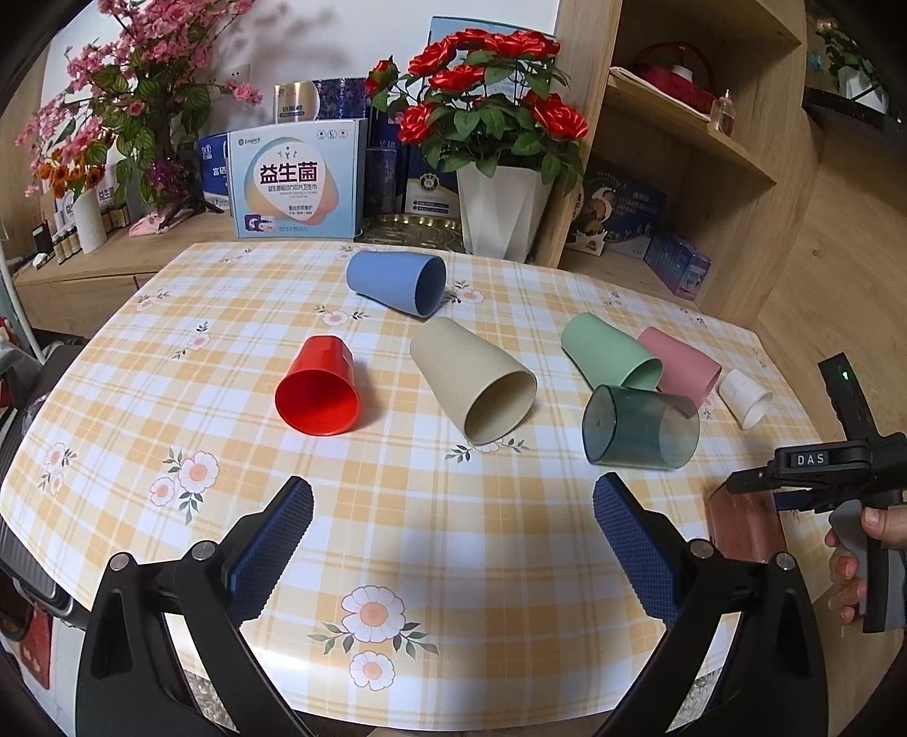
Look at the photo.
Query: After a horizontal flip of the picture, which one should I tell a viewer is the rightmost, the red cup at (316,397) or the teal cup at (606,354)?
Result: the red cup
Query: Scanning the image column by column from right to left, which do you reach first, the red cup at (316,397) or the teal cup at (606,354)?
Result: the teal cup
